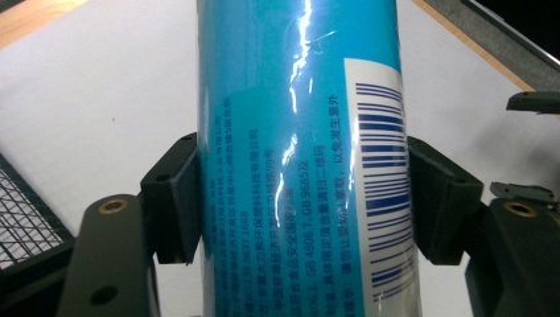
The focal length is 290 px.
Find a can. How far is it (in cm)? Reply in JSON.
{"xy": [297, 159], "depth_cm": 6.8}
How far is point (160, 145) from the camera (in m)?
0.27
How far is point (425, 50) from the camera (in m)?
0.34
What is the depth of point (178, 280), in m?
0.24
